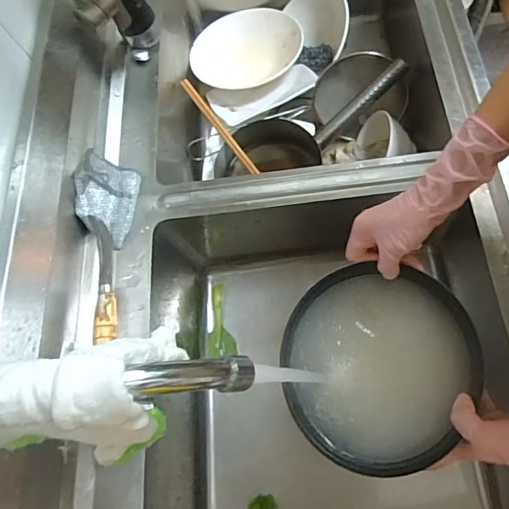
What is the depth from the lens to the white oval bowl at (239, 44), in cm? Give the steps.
Opposite edges: (190, 49), (302, 49)
Physical span across the line of sight ≈ 22.5 cm
Span in the image = 302 - 190 = 112 px
Focal length ≈ 470 px
Distance = focal length * physical span / span in the image = 470 * 22.5 / 112 = 94.4 cm
